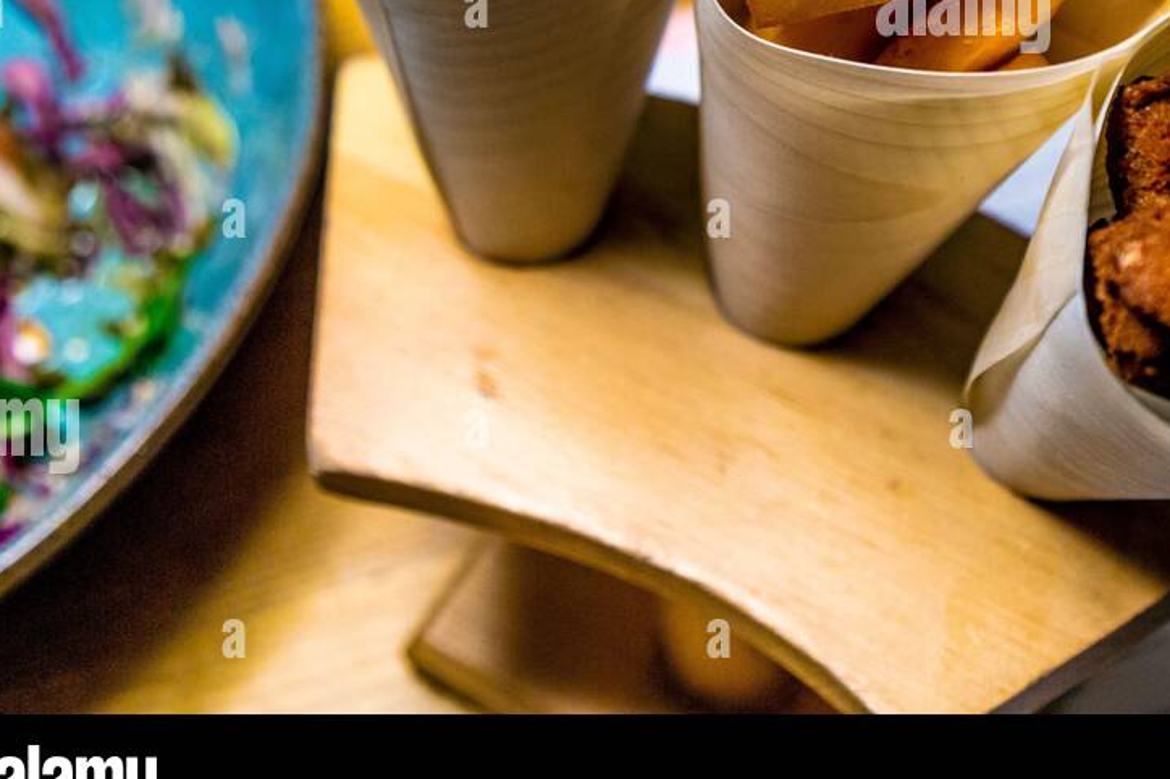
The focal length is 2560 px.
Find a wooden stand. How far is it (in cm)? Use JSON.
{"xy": [729, 438], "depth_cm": 49.4}
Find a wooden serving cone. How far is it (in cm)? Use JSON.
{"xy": [955, 138], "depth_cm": 42.6}
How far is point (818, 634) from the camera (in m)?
0.471
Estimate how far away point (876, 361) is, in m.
0.505
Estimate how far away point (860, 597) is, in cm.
47.5
